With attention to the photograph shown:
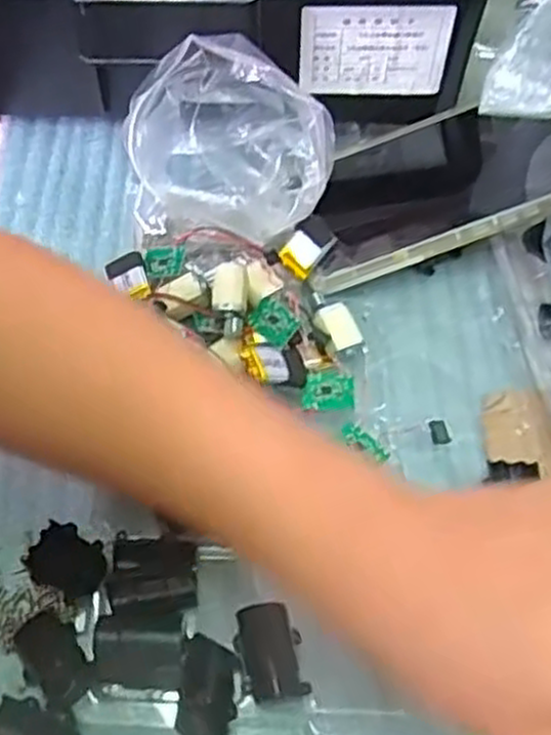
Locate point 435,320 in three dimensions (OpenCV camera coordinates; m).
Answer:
(0.086, -0.027, 0.441)

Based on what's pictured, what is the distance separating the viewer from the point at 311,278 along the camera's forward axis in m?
0.43

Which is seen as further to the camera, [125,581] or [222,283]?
[222,283]

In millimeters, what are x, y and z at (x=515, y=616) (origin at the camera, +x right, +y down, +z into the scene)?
(67, 70, 238)

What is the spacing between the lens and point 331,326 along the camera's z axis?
0.41 metres

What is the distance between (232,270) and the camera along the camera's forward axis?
39.2 cm

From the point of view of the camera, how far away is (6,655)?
13.75 inches

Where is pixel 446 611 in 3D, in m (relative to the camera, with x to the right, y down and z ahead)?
(0.049, 0.071, 0.244)

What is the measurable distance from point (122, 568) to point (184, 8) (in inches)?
10.81

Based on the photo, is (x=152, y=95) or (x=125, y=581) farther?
(x=152, y=95)

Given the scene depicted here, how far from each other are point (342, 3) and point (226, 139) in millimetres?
95

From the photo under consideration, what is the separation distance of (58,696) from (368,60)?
0.35m

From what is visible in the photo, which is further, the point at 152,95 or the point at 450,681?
the point at 152,95

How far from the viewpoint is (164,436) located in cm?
28.0

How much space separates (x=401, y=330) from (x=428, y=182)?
5.62 inches

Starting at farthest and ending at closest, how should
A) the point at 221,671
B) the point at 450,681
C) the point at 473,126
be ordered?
the point at 473,126, the point at 221,671, the point at 450,681

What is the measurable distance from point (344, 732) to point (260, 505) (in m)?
0.13

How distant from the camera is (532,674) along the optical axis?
0.24 metres

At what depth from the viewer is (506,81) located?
403 mm

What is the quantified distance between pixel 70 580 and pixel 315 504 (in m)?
0.15

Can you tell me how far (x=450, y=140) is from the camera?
50.1 centimetres

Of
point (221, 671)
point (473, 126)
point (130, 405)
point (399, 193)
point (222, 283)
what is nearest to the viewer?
point (130, 405)

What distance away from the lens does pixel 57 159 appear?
482mm
